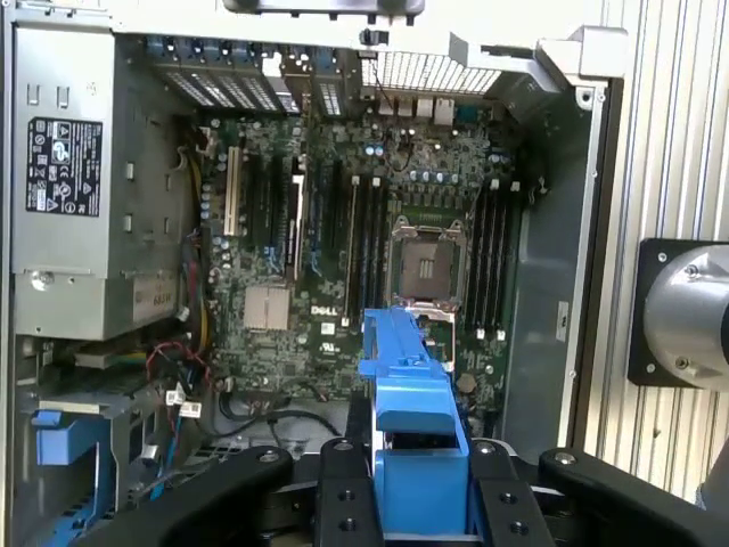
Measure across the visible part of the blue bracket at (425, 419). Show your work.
Actual span ≈ 2.1 cm
Edges: (376, 426), (458, 415)
Span in pixels = sqrt((458 - 376)^2 + (426 - 415)^2) = 83 px
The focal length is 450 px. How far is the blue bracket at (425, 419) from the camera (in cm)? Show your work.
Distance = focal length * actual span / span in pixels = 450 * 2.1 / 83 = 11.4 cm
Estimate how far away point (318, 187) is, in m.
0.450
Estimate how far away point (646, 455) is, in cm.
50.3
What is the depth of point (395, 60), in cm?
31.8
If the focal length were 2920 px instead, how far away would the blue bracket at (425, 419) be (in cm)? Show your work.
Distance = focal length * actual span / span in pixels = 2920 * 2.1 / 83 = 73.9 cm
